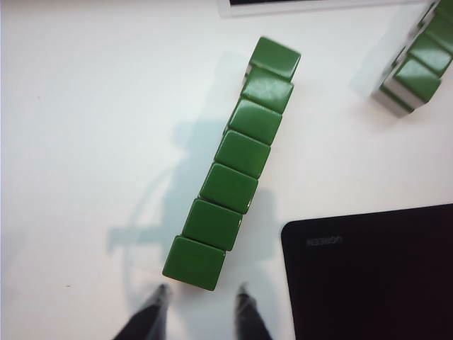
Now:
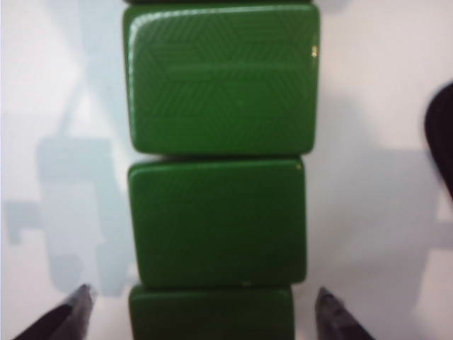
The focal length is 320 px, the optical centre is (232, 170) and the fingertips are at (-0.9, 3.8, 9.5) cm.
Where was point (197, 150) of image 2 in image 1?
[217, 200]
